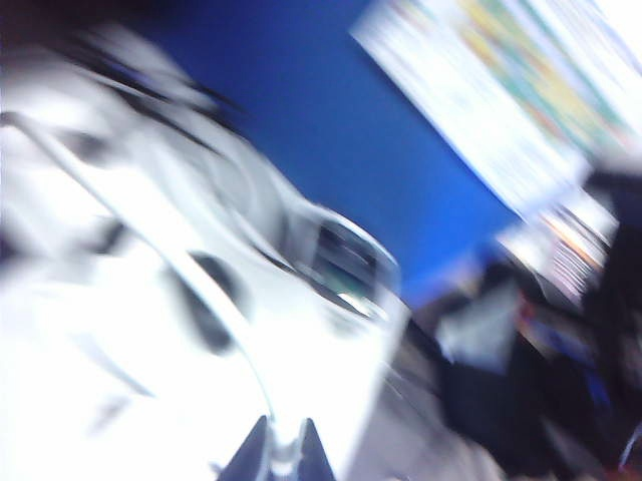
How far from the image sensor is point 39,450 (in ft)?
1.066

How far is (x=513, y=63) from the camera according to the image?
516 millimetres

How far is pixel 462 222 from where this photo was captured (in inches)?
25.43

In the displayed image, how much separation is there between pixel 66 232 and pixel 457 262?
510 millimetres

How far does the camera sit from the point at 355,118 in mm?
626

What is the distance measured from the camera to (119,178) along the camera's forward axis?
465 mm

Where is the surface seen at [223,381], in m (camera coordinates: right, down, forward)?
(-0.103, 0.135, 0.441)

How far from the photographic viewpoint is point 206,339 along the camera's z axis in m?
0.448

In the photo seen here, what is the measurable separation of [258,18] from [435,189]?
1.084 ft

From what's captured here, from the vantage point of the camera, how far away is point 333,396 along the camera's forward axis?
0.587m

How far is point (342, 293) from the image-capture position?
634mm

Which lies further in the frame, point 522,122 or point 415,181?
point 415,181

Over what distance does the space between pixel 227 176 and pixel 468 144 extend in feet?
1.078

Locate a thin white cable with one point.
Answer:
(202,291)

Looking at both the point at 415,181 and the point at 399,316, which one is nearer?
the point at 415,181

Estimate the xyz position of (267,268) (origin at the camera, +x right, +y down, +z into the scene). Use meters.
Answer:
(-0.075, 0.031, 0.544)

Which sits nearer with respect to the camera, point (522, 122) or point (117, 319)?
point (117, 319)

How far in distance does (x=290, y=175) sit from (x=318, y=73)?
168mm
